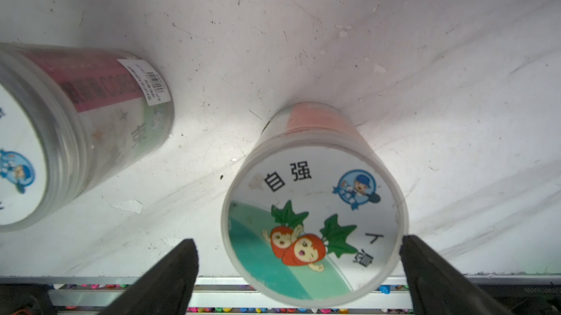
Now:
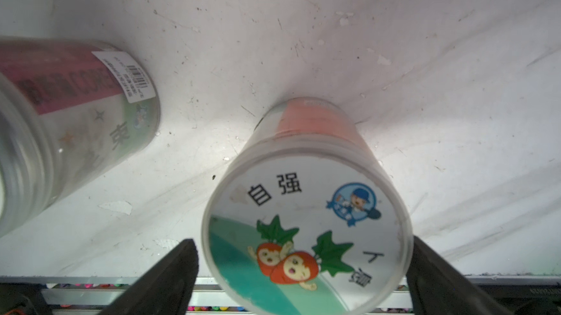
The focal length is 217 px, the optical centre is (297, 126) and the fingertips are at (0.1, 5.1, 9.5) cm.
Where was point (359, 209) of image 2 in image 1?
[361, 193]
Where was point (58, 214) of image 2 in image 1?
[70, 214]
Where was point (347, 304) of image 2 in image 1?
[351, 284]
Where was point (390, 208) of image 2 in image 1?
[388, 192]
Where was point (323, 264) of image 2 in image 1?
[330, 246]
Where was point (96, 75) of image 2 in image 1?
[121, 80]
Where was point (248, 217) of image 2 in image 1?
[264, 202]
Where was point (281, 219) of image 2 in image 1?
[293, 204]
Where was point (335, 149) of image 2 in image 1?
[340, 141]
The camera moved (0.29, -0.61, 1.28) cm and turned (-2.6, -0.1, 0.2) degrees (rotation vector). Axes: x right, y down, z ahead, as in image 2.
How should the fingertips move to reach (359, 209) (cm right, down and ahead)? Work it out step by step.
In image 1: (361, 193)
Lens distortion: small
With the camera's turn undone = (361, 193) rotated by (2.6, 0.1, -0.2) degrees = (361, 182)
Disparity in y = 182 - 209 = -27 px
Pixels from centre = 182 - 126 = 56 px
Depth = (focal length · move down - pixels from centre · move ahead) / disparity = (217 · (-0.61) - 56 · 1.28) / (-27) = (-132.37 - 71.68) / (-27) = -204.05 / (-27) = 7.6 cm
Right of the camera ≈ 2.2 cm
Down from the camera ≈ 2.7 cm
Offset = (right, down, depth) - fingertips = (2.2, 2.7, 7.6) - (0.1, 5.1, 9.5) = (2.1, -2.4, -1.9) cm
If I closed now, would that point be between the fingertips? no
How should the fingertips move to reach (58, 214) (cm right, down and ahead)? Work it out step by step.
In image 1: (70, 214)
Lens distortion: small
With the camera's turn undone = (70, 214) rotated by (2.6, 0.1, -0.2) degrees = (75, 203)
Disparity in x = 75 - 58 = 17 px
Pixels from centre = 75 - 297 = -222 px
Depth = (focal length · move right - pixels from centre · move ahead) / disparity = (217 · 0.29 - (-222) · 1.28) / 17 = (62.93 - (-284.16)) / 17 = 347.09 / 17 = 20.4 cm
Right of the camera ≈ -22.6 cm
Down from the camera ≈ 7.9 cm
Offset = (right, down, depth) - fingertips = (-22.6, 7.9, 20.4) - (0.1, 5.1, 9.5) = (-22.7, 2.8, 10.9) cm
If I closed now, would that point be between the fingertips? no
